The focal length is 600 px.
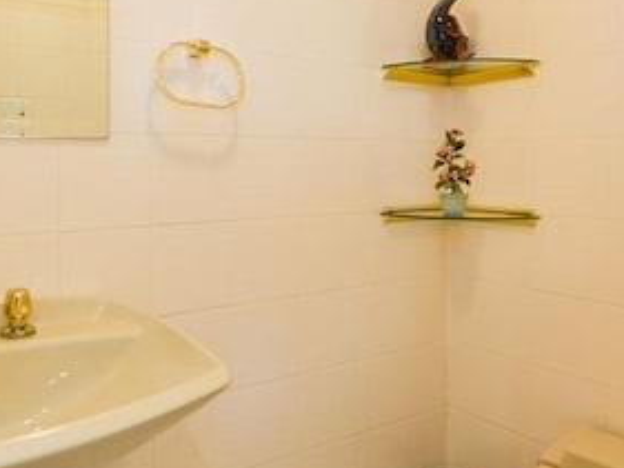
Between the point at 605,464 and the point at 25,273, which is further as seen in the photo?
the point at 605,464

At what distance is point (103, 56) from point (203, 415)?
30.9 inches

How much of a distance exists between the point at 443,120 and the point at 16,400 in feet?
4.23

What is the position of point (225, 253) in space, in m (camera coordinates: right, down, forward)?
(-0.20, 0.04, 1.33)

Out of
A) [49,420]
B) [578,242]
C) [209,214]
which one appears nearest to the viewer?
[49,420]

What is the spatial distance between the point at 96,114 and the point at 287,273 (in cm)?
58

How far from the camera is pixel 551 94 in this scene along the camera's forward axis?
154 centimetres

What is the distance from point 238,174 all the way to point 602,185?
839mm

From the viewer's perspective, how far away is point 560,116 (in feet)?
5.02

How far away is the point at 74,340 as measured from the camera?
3.27 ft

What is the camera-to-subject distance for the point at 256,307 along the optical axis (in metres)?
1.40

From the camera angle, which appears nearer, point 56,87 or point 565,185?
point 56,87

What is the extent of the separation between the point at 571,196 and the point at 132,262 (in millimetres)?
1044

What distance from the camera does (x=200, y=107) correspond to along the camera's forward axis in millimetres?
1249

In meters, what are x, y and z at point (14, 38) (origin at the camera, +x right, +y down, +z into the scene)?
(-0.55, -0.36, 1.02)

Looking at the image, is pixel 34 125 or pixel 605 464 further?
pixel 605 464

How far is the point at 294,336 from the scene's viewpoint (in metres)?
1.48

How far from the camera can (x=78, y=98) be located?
3.56 ft

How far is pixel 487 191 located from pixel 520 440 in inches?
25.1

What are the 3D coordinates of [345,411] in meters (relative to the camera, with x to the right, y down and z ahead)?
(0.07, 0.43, 1.61)

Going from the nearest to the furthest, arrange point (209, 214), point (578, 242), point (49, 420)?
1. point (49, 420)
2. point (209, 214)
3. point (578, 242)

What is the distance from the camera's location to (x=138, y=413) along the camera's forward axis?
2.44ft

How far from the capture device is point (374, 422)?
1.68 m
